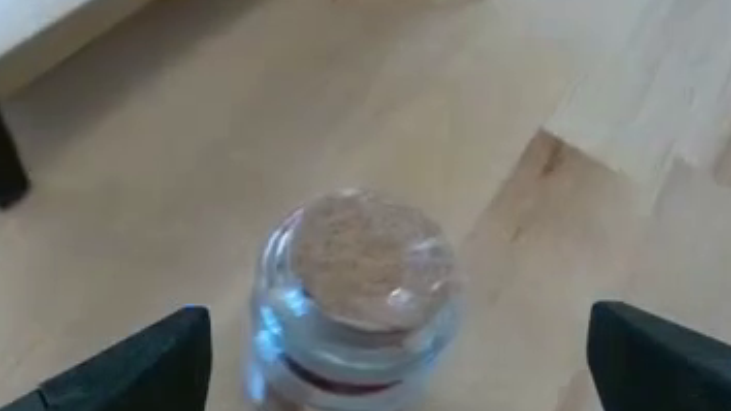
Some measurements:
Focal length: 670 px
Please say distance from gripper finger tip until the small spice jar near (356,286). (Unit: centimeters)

Around 1.2 cm to the small spice jar near (356,286).

